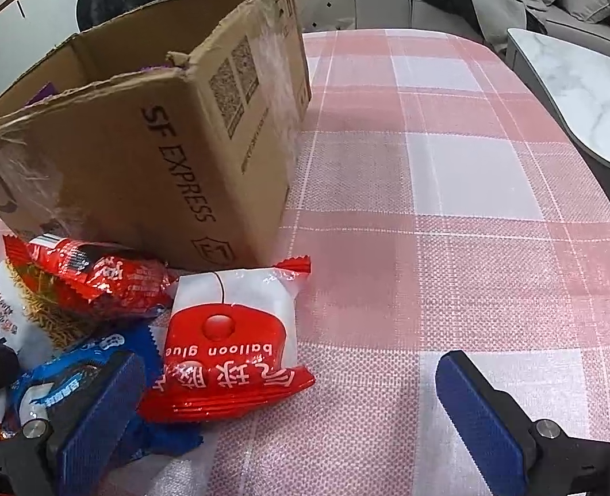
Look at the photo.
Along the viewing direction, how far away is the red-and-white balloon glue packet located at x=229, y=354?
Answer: 4.9 in
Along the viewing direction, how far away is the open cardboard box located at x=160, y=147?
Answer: 4.4 in
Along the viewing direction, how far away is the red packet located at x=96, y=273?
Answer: 4.7 in
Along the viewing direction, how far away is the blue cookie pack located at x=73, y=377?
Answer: 4.6 in
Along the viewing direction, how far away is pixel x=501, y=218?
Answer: 7.3 in
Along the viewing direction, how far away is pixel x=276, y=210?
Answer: 7.2 in
